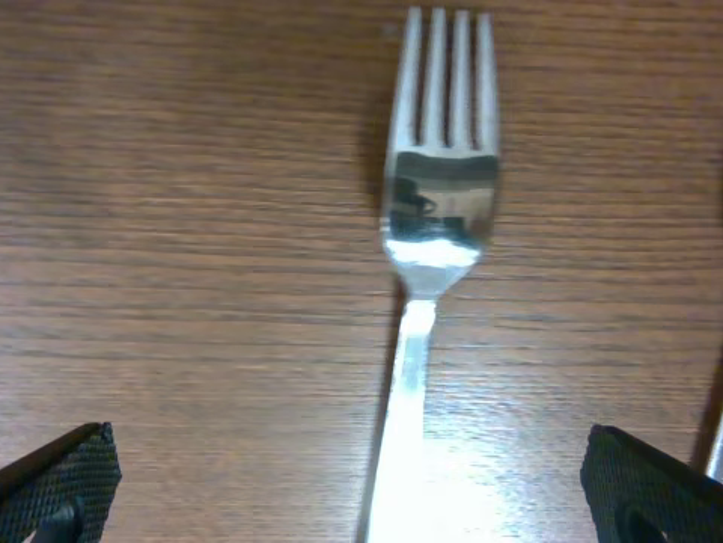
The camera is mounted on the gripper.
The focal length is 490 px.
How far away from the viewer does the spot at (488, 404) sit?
Its depth is about 0.150 meters.
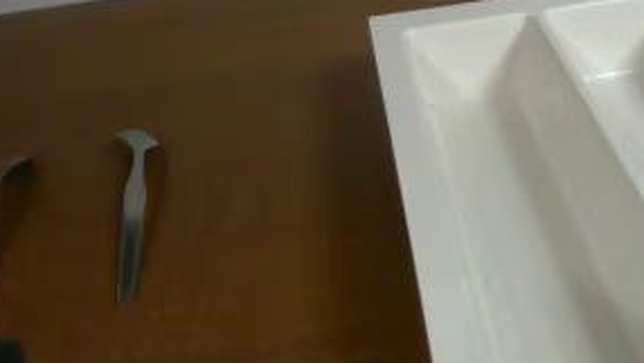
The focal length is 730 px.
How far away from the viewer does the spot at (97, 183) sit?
Its depth is about 0.414 meters.
